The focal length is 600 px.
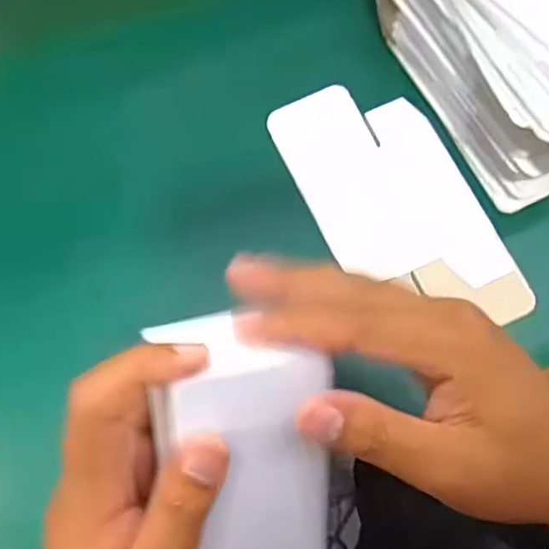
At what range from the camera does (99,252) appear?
0.435 meters

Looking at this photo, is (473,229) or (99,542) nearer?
(99,542)

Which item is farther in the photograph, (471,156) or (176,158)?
(176,158)

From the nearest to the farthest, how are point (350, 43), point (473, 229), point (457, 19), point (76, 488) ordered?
point (76, 488), point (457, 19), point (473, 229), point (350, 43)

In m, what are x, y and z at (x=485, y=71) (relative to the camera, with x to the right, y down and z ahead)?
(0.120, -0.116, 0.341)

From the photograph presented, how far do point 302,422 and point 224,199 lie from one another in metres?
0.272

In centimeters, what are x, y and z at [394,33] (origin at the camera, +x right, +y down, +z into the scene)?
(8.4, -16.8, 41.8)

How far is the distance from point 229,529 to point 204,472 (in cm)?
5.1

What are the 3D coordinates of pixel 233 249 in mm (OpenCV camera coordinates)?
(-31, -19, 458)

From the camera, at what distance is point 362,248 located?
0.396 m

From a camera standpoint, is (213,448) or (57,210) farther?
(57,210)

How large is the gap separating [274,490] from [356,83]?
1.010 ft

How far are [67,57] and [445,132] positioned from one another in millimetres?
274

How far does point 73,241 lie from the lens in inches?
16.79

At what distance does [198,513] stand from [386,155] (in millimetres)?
280

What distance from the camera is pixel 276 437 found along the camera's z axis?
24.0 cm

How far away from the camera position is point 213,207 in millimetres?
458

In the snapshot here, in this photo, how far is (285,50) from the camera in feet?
1.500

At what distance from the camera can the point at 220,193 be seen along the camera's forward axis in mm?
460

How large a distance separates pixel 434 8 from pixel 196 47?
185mm

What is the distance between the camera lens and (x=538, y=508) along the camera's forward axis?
0.226 meters

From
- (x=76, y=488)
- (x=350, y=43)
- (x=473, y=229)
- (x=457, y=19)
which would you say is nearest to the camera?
(x=76, y=488)

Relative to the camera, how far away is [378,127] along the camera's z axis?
0.418 meters
